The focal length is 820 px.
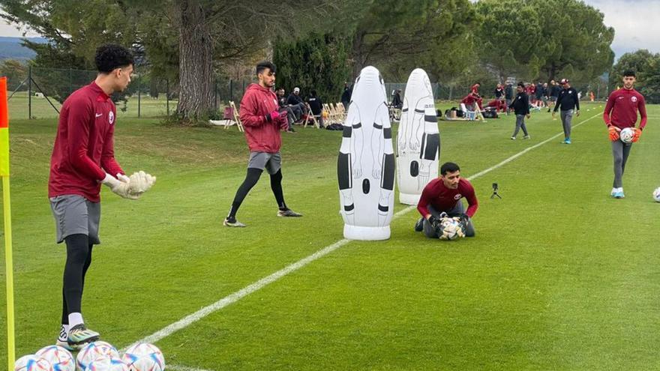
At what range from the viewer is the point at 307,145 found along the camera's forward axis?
27266mm

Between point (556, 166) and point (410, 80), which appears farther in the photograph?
point (556, 166)

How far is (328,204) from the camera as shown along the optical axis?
13656 mm

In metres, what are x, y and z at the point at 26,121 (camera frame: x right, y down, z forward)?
(-10.75, -2.26, 29.20)

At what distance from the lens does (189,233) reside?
35.7 feet

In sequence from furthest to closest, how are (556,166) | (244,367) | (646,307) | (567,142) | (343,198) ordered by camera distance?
(567,142) > (556,166) > (343,198) > (646,307) > (244,367)

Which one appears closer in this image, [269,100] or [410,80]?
[269,100]

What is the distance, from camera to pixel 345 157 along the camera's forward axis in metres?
10.1

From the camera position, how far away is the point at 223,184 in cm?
1709

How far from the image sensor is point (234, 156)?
23469mm

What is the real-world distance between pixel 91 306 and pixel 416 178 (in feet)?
23.6

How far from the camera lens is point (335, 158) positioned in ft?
76.6

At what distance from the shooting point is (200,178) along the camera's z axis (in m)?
18.5

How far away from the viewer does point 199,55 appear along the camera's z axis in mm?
28391

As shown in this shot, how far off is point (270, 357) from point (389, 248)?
4111 mm

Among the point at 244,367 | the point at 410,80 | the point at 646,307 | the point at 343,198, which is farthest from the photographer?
the point at 410,80

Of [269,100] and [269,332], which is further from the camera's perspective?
[269,100]

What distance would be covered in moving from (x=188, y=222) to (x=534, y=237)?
4.82 m

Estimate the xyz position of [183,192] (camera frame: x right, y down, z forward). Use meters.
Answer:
(-2.76, 0.14, 15.54)

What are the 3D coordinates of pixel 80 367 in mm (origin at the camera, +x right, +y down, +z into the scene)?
(-1571, 1148, 5191)

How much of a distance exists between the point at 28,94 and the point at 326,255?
1077 inches

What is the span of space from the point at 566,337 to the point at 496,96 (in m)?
46.9

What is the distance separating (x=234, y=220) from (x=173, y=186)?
5776 mm
